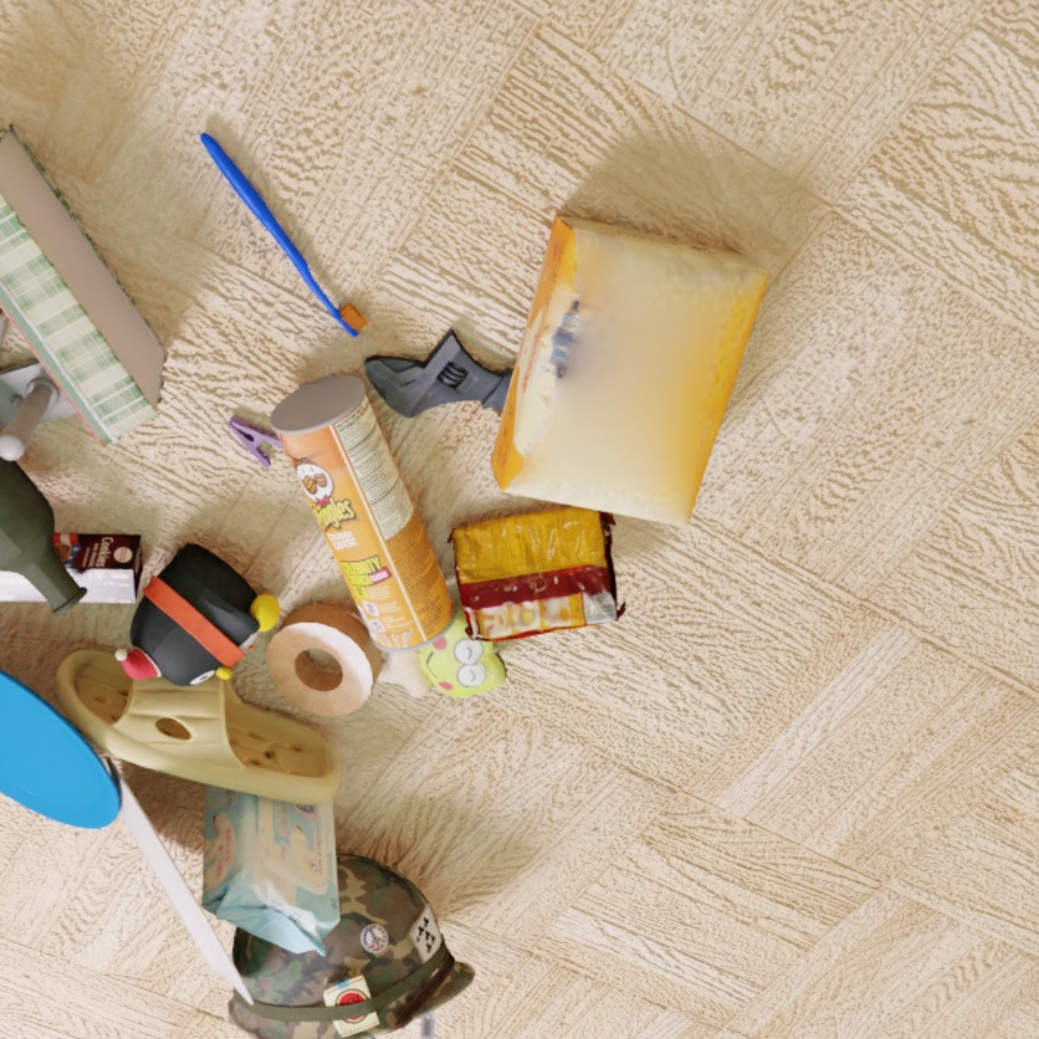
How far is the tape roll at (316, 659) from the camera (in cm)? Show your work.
Edges: (266, 659), (381, 659)
Physical span parallel to the image plane ~ 9.7 cm
Span in pixels = 381 - 266 = 115 px
Focal length ~ 1350 px
Distance from the camera = focal length * physical span / span in pixels = 1350 * 9.7 / 115 = 113.9 cm
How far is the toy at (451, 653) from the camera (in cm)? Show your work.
Edges: (381, 677), (506, 671)
Physical span parallel to the image plane ~ 10.5 cm
Span in pixels = sqrt((506 - 381)**2 + (677 - 671)**2) = 125 px
Distance from the camera = focal length * physical span / span in pixels = 1350 * 10.5 / 125 = 113.4 cm
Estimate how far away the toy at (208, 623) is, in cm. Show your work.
Edges: (221, 559), (134, 679)
Physical span parallel to the image plane ~ 11.8 cm
Span in pixels = sqrt((221 - 134)**2 + (679 - 559)**2) = 148 px
Distance from the camera = focal length * physical span / span in pixels = 1350 * 11.8 / 148 = 107.6 cm
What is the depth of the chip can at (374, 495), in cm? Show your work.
Edges: (307, 383), (428, 642)
Physical span parallel to the image plane ~ 22.0 cm
Span in pixels = sqrt((428 - 307)**2 + (642 - 383)**2) = 286 px
Distance from the camera = focal length * physical span / span in pixels = 1350 * 22.0 / 286 = 103.8 cm
